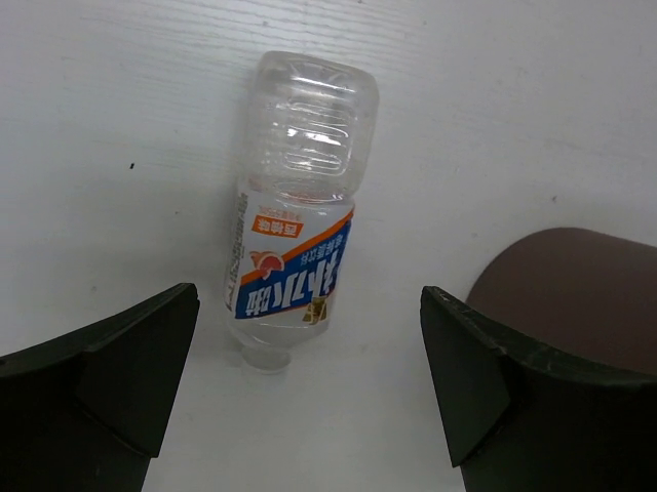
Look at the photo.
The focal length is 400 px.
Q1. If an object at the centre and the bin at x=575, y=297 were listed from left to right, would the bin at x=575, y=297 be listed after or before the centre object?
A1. after

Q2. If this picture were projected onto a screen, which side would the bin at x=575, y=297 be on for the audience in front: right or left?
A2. right

